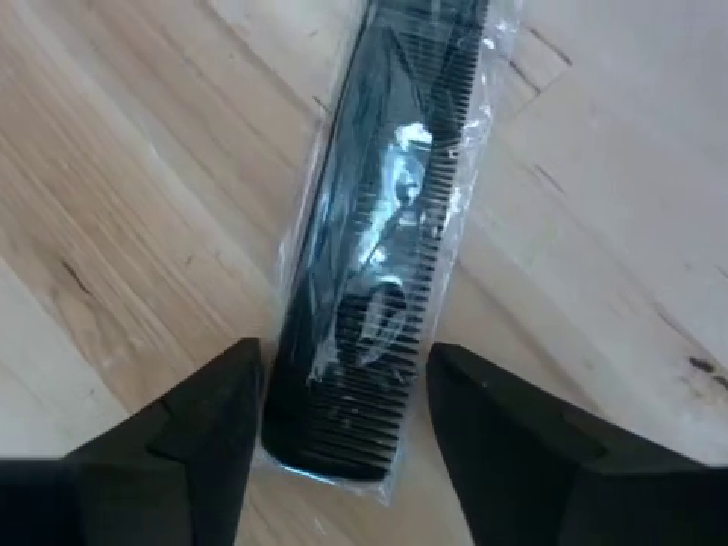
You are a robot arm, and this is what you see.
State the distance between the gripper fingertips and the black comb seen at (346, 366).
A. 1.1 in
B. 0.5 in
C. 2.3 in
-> A. 1.1 in
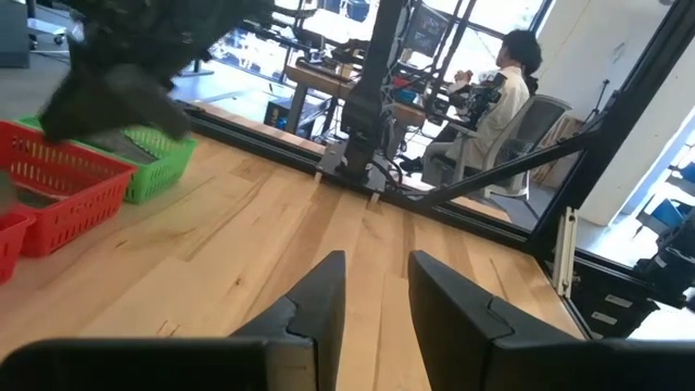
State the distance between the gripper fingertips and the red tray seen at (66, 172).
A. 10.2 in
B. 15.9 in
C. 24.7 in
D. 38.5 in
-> B. 15.9 in
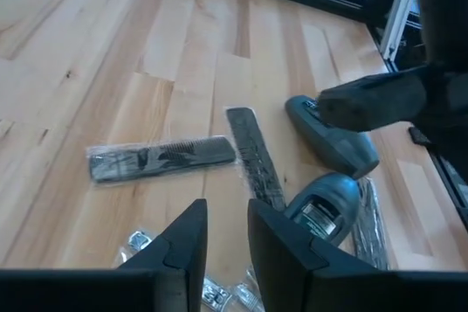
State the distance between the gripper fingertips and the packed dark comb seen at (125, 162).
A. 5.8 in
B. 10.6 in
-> A. 5.8 in
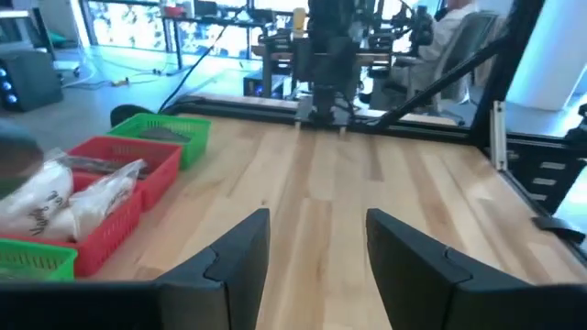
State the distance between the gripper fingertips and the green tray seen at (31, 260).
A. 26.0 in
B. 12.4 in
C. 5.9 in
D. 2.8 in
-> B. 12.4 in
